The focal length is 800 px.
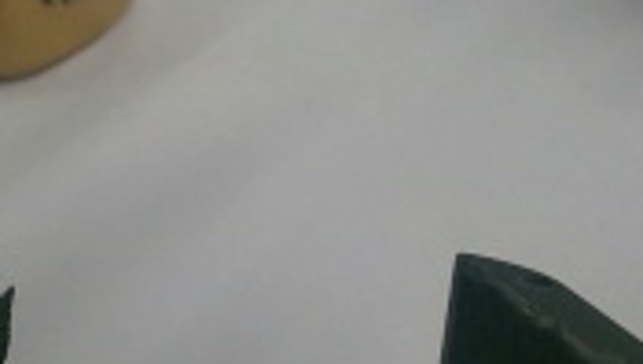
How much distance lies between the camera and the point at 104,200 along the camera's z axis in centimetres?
23.4

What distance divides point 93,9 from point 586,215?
0.172 m

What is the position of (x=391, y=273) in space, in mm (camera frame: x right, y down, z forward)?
(20, 28, 245)

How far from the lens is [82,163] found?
24.1cm

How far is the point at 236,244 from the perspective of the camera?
9.35 inches

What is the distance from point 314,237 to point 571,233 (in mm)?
85

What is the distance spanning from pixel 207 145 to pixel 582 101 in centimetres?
14.0

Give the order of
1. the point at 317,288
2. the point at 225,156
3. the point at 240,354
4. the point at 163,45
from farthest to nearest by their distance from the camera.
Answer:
the point at 163,45
the point at 225,156
the point at 317,288
the point at 240,354

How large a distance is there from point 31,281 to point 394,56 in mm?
157

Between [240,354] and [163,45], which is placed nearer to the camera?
[240,354]

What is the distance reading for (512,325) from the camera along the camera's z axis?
0.299ft

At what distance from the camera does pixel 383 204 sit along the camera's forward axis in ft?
0.857

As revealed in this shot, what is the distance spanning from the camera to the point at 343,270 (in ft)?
0.794

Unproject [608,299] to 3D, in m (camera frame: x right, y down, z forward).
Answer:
(0.084, 0.036, 0.261)

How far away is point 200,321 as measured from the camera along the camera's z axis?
0.716 ft

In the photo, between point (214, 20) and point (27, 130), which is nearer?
point (27, 130)

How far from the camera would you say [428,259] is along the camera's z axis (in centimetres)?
25.2

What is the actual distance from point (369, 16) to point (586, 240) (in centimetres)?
11.2

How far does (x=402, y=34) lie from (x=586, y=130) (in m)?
0.072

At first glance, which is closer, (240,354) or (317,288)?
(240,354)

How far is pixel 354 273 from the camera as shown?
242 mm

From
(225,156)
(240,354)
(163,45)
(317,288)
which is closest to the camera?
(240,354)

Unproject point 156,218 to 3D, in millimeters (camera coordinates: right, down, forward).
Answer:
(-50, 11, 235)
